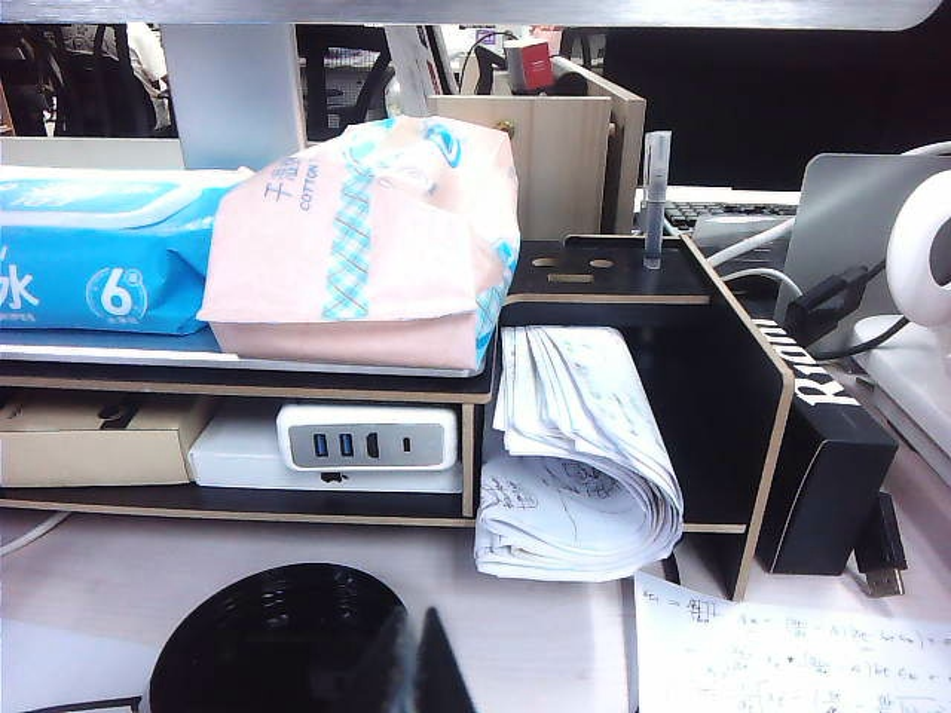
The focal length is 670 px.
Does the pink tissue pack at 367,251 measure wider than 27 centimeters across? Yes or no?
No.
